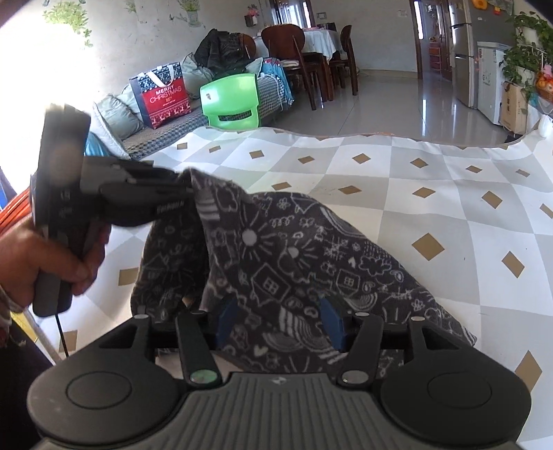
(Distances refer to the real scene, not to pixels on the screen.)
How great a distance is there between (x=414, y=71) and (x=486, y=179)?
4.254m

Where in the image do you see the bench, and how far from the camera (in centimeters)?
[449,207], 41.8 centimeters

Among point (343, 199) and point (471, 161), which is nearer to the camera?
point (343, 199)

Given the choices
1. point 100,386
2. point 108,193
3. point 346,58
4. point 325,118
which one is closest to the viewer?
point 100,386

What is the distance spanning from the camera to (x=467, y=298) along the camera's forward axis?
0.898 ft

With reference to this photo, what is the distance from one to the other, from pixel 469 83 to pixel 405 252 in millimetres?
2616

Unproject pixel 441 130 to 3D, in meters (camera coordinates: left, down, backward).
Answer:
(-1.174, -0.790, -1.457)

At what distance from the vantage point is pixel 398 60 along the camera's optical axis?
3.189 metres

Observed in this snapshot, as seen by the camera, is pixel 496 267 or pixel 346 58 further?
pixel 346 58

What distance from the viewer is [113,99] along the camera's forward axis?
1077 mm

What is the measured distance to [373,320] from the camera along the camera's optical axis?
0.090 m

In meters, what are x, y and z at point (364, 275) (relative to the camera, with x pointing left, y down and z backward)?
(-0.098, 0.040, -0.283)

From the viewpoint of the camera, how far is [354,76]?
2300mm

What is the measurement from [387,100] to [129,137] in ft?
7.514

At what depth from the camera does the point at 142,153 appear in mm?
832

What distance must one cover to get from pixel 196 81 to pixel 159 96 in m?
0.719

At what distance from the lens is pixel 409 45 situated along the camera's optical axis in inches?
114.96

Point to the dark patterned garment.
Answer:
(277, 256)

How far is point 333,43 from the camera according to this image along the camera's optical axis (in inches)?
74.37
